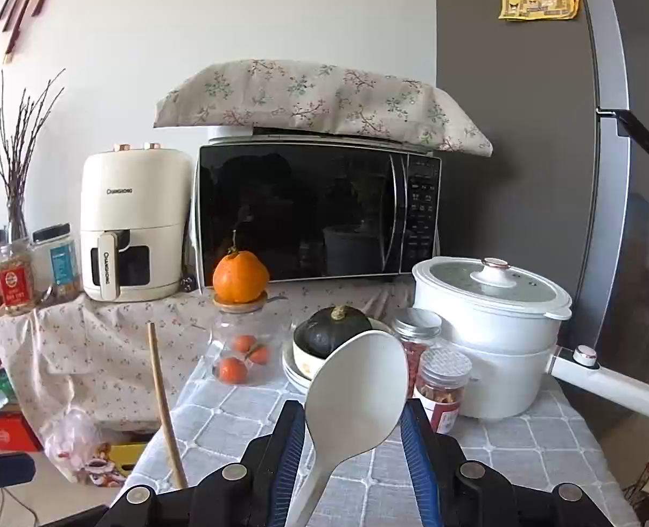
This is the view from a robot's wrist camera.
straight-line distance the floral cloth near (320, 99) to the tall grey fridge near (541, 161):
44.8 centimetres.
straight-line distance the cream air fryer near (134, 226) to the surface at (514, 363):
64.0 centimetres.
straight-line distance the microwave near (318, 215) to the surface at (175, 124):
29.0 centimetres.
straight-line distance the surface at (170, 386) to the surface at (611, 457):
114.5 centimetres.
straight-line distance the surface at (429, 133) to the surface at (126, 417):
79.1 centimetres.
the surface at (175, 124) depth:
42.4 centimetres.
